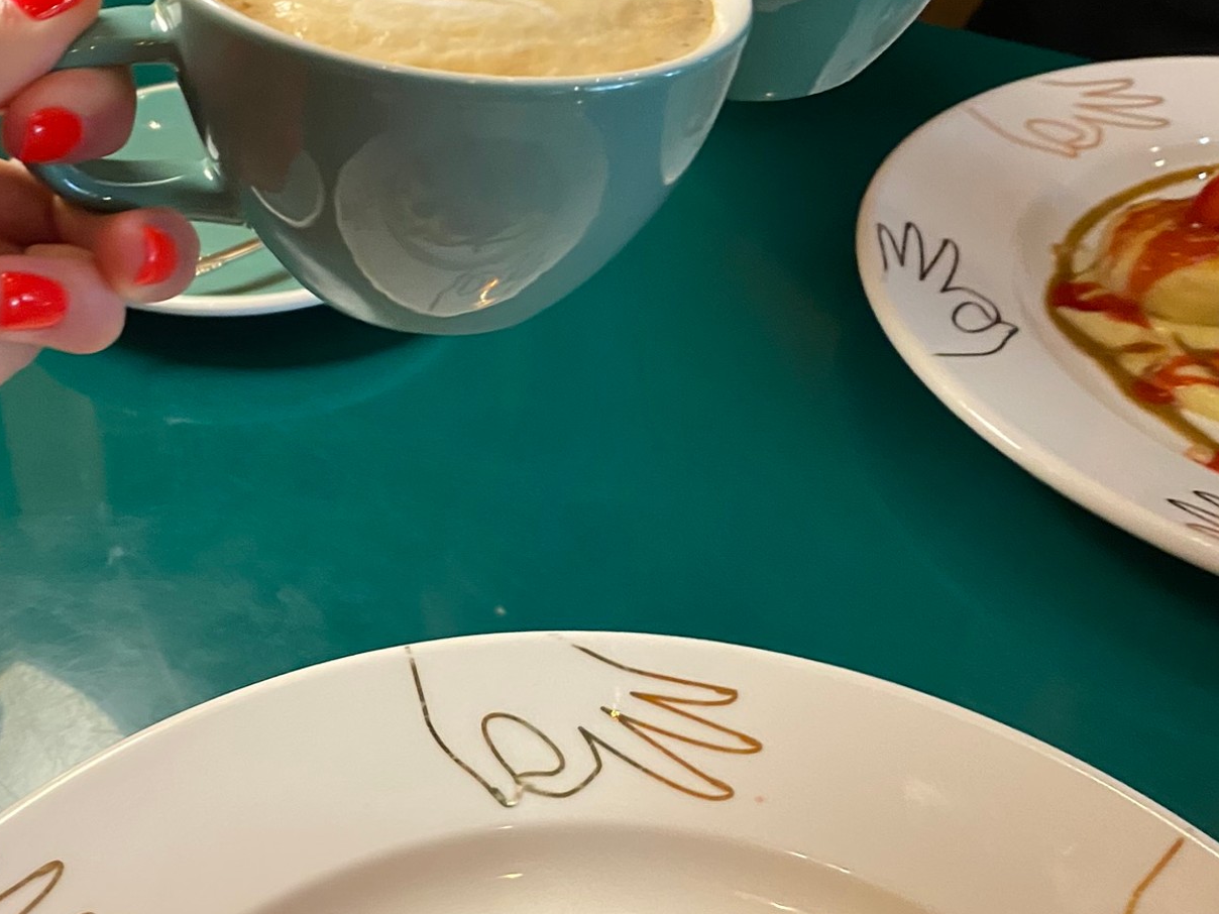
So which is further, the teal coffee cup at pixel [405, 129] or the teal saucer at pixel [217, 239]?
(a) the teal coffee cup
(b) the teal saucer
(b) the teal saucer
